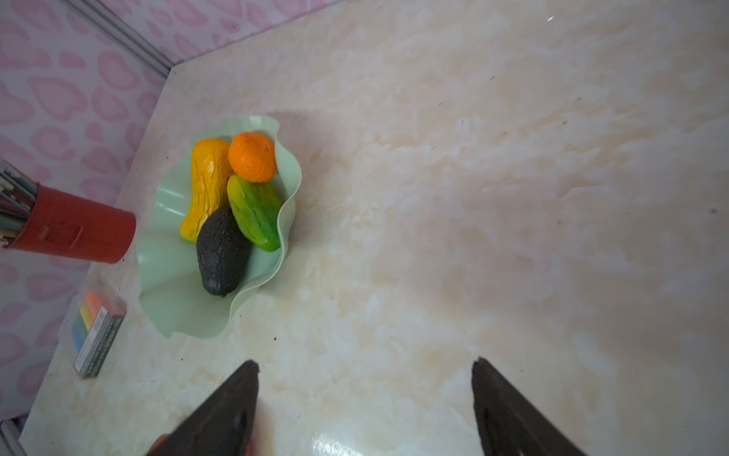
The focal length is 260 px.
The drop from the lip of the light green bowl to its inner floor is 57 mm.
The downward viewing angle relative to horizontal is 60 deg.
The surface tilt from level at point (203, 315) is 56 deg.
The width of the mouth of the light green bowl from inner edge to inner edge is 208 mm.
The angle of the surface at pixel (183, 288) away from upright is 29 deg.
